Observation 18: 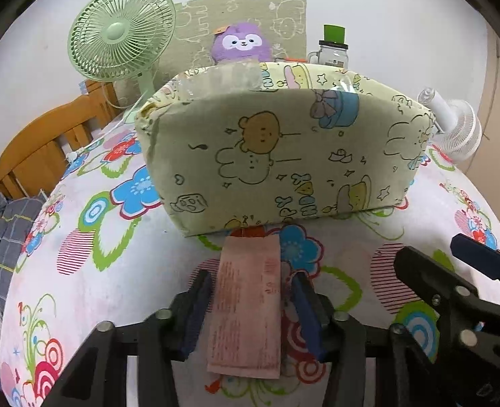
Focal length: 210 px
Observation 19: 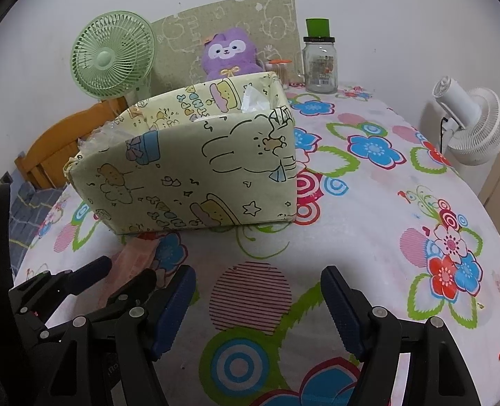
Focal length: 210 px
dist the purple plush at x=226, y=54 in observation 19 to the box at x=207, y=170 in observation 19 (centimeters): 42
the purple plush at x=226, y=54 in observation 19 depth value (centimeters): 40
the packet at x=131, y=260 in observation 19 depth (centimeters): 17
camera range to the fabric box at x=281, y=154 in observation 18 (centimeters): 11
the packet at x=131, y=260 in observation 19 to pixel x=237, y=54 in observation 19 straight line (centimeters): 47
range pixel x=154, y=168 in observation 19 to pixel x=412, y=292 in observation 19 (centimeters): 20
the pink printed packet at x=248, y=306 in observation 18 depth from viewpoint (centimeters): 11
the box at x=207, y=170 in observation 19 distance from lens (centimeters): 14
